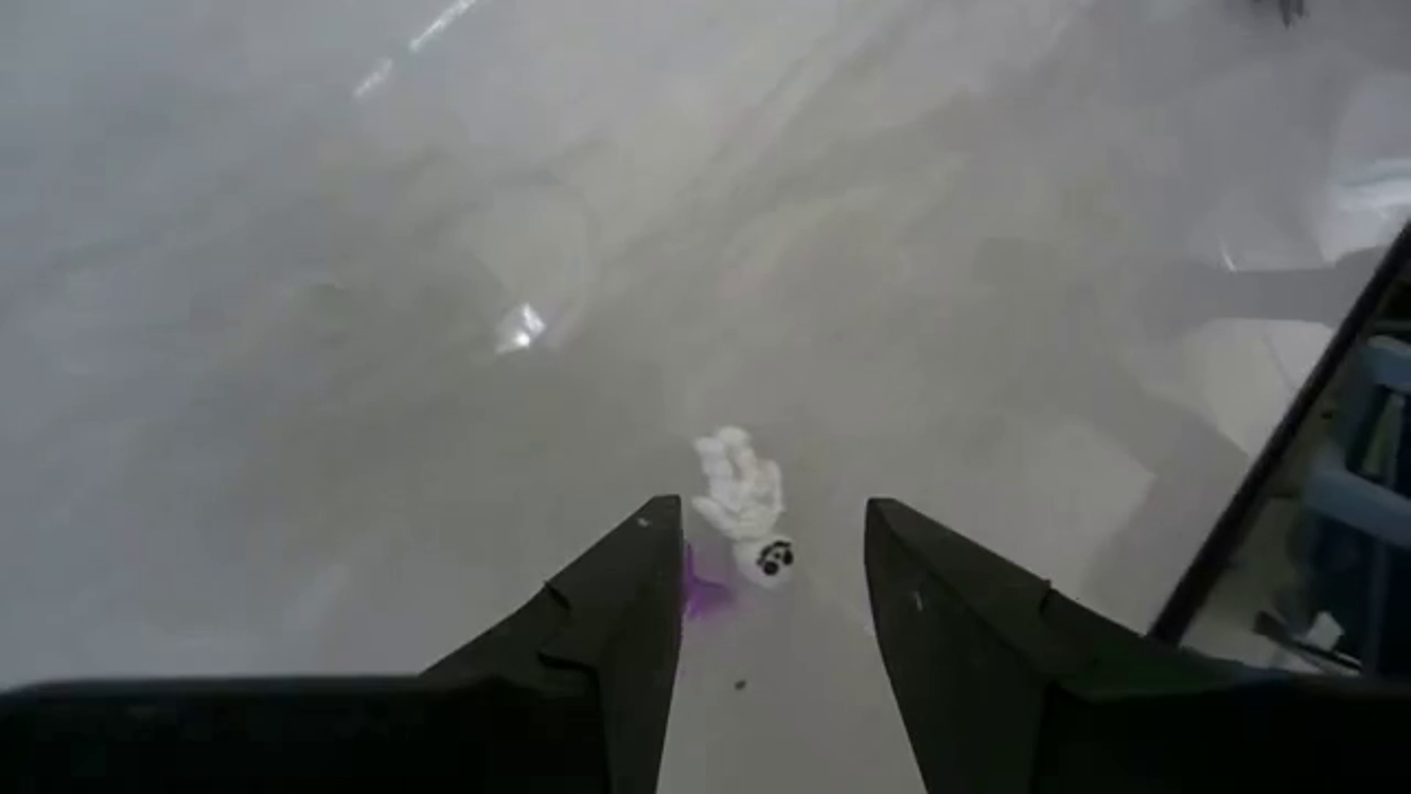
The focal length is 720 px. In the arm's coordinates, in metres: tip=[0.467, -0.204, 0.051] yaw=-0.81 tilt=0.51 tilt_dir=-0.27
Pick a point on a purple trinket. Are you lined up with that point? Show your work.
Purple trinket: at (704, 585)
Where the gripper would land: (659, 473)
Error right in the image ≈ 0.011 m
Error up in the image ≈ -0.027 m
Image right, in the arm's axes = (cos(yaw), sin(yaw)) = (cos(-0.81), sin(-0.81)) = (0.689, -0.724)
Image up, in the arm's axes = (-sin(yaw), cos(yaw)) = (0.724, 0.689)
Move = error right * image right + error up * image up = 0.011 * (0.689, -0.724) + (-0.027) * (0.724, 0.689) = (-0.012, -0.027) m
Target = tip + move = (0.467, -0.204) + (-0.012, -0.027) = (0.455, -0.231) m
Distance to move = sqrt((-0.012)^2 + (-0.027)^2) = 0.030 m
Lined up (within 0.02 m)? 0.030 >= 0.02, so no
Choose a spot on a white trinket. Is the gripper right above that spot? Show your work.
White trinket: at (741, 490)
Where the gripper would land: (659, 473)
Error right in the image ≈ 0.020 m
Error up in the image ≈ -0.005 m
Image right, in the arm's axes = (cos(yaw), sin(yaw)) = (cos(-0.81), sin(-0.81)) = (0.689, -0.724)
Image up, in the arm's axes = (-sin(yaw), cos(yaw)) = (0.724, 0.689)
Move = error right * image right + error up * image up = 0.020 * (0.689, -0.724) + (-0.005) * (0.724, 0.689) = (0.010, -0.018) m
Target = tip + move = (0.467, -0.204) + (0.010, -0.018) = (0.477, -0.222) m
Distance to move = sqrt(0.010^2 + (-0.018)^2) = 0.021 m
Lined up (within 0.02 m)? 0.021 >= 0.02, so no
